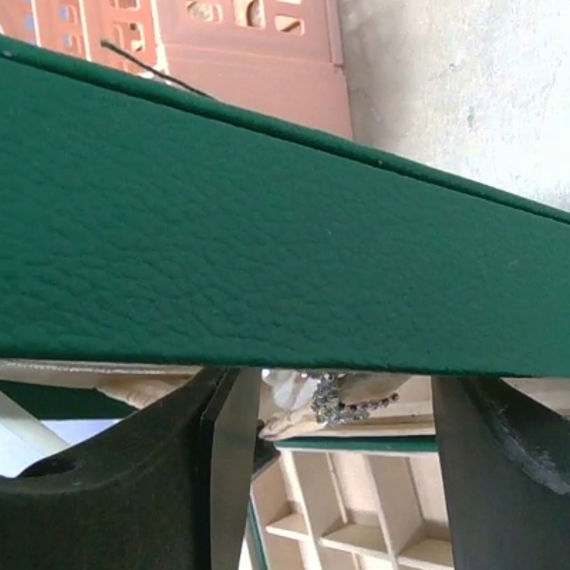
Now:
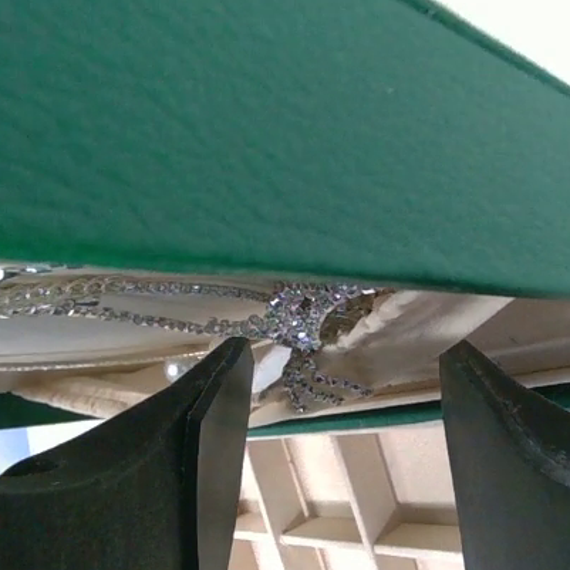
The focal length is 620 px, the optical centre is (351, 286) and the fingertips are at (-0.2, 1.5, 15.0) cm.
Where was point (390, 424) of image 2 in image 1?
[414, 449]
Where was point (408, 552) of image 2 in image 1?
[431, 566]
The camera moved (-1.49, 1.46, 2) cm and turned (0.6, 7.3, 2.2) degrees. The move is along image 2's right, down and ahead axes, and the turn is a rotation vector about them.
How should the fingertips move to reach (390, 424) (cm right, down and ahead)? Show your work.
In image 1: (414, 449)
Lens distortion: small
Without the rotation = (414, 449) rotated by (-0.6, -7.3, -2.2) degrees = (341, 454)
Parallax in x = 341 − 390 = -49 px
Pixels from centre = 341 − 351 = -10 px
Depth = (focal length × move right − pixels from centre × move ahead) / parallax = (620 × (-1.49) − (-10) × 2) / (-49) = (-923.8 − (-20)) / (-49) = -903.8 / (-49) = 18.4 cm
Right of the camera = (x − centre x) × depth / focal length = (390 − 351) × 18.4 / 620 = 1.2 cm
Down from the camera = (y − centre y) × depth / focal length = (424 − 286) × 18.4 / 620 = 4.1 cm
Offset = (right, down, depth) − fingertips = (1.2, 4.1, 18.4) − (-0.2, 1.5, 15.0) = (1.4, 2.6, 3.4) cm
Between the fingers? no
